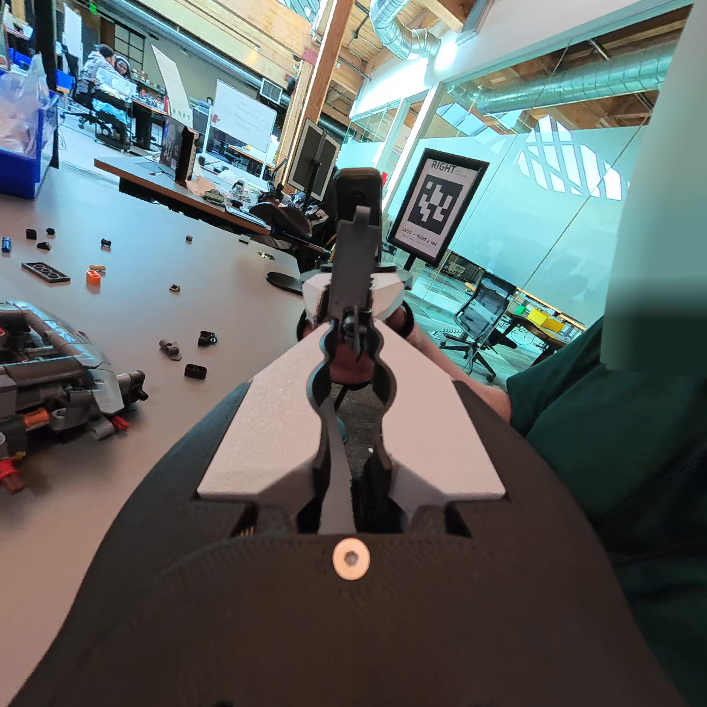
estimated 3D distance, pixel column 625, row 575 to pixel column 77, row 239 (centimeters)	59
pixel column 648, row 551 distance from lens (centimeters)	21
pixel column 272, row 209 vs pixel column 77, row 239 nearer	pixel column 77, row 239
depth reading for pixel column 142, row 249 (centimeters)	38
